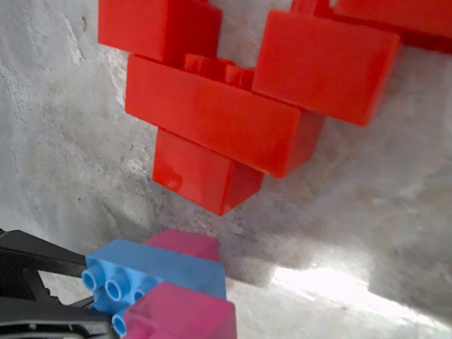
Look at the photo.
Tell me whether the pink brick near (179, 311) is left or right of the red lego near (325, 61) in the image.
A. left
B. right
=> A
Along the horizontal axis of the image, is the blue brick near (128, 268) left or right of the red lego near (325, 61)?
A. right
B. left
=> B
Which way, closer to the camera or farther from it, must the red lego near (325, 61) be carried to arrive at the blue brick near (128, 268)?
A. farther
B. closer
=> A
